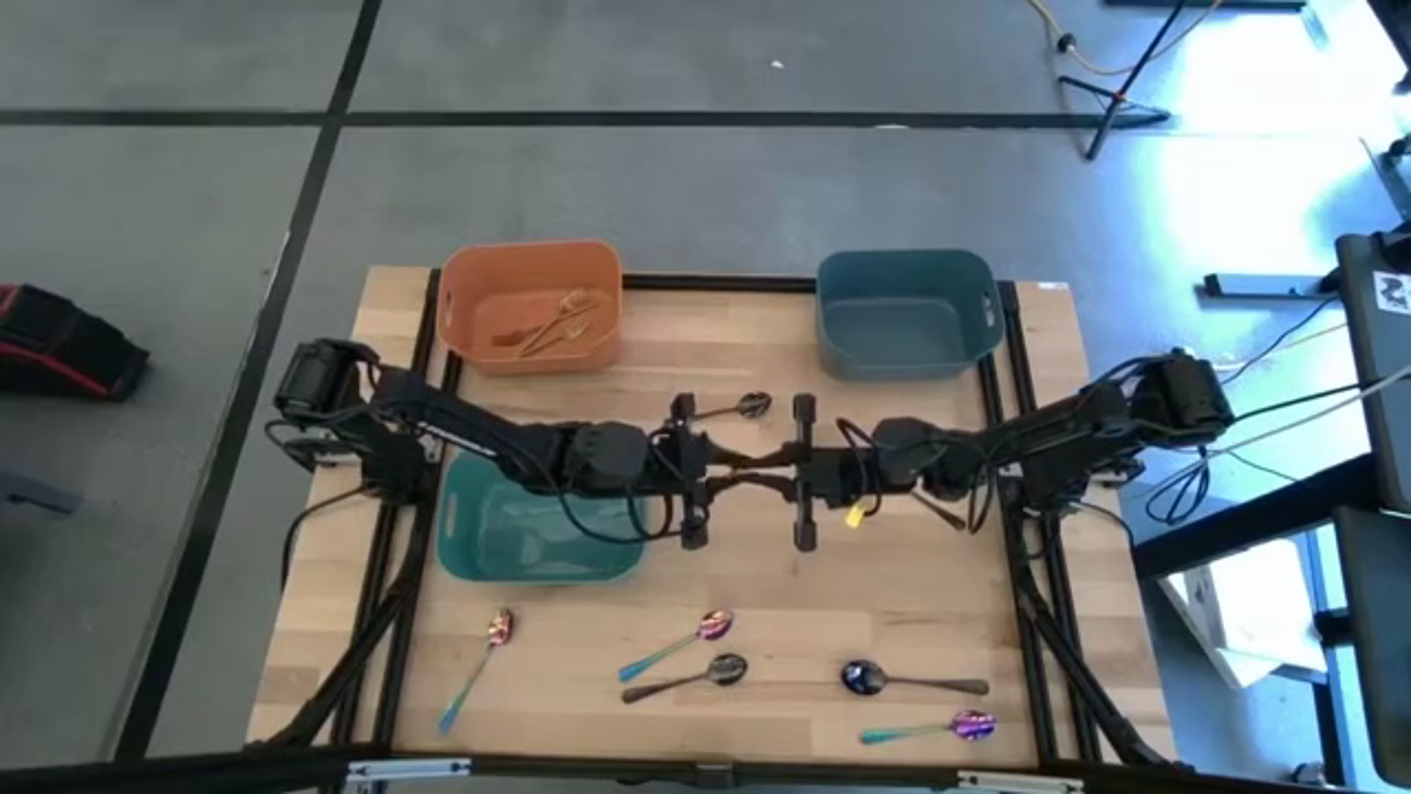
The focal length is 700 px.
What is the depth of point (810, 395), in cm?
80.3
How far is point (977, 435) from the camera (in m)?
0.78
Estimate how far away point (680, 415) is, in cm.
83.4
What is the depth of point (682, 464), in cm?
75.4
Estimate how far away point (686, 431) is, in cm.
77.1
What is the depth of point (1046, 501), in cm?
91.3
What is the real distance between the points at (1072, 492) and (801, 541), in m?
0.38
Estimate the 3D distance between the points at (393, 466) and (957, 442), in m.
0.69
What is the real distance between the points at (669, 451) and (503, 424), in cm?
18.1
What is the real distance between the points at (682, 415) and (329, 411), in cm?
37.1
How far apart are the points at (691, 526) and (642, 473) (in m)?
0.08
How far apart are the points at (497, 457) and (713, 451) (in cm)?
24.6
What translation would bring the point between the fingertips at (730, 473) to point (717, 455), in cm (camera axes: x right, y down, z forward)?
-1.5, -2.0, 0.9
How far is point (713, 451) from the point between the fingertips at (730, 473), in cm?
3.3
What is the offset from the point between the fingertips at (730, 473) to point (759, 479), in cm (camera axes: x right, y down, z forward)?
3.3, 0.6, -1.2
